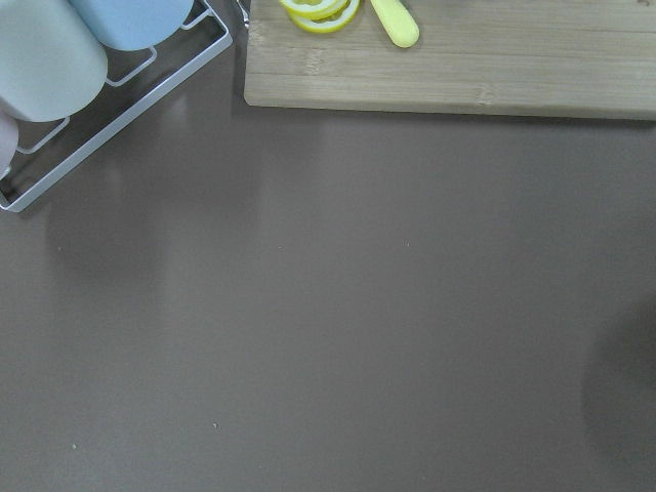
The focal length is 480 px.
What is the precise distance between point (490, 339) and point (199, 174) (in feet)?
0.854

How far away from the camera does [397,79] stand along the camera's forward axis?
0.367m

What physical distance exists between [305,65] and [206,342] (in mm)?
229

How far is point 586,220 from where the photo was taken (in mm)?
366

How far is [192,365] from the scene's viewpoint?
367 millimetres

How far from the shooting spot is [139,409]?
1.200 ft

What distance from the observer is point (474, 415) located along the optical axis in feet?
1.167

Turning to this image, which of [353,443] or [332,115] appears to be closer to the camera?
[353,443]

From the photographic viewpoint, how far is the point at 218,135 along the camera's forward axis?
15.13 inches

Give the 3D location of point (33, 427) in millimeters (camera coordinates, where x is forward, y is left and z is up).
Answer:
(367, 229, -139)

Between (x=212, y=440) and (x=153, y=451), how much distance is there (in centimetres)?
4.6

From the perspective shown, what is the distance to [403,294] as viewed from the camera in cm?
36.6

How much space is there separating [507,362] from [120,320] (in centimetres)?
29.9

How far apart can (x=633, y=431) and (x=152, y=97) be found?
0.450 meters

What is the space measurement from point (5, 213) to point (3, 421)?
0.164 metres

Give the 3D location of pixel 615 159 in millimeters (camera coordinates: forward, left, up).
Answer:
(370, -223, 70)

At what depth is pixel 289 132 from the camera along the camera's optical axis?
0.382 meters

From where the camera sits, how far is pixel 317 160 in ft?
1.243

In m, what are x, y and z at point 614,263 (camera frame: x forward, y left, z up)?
(0.362, -0.218, -0.011)
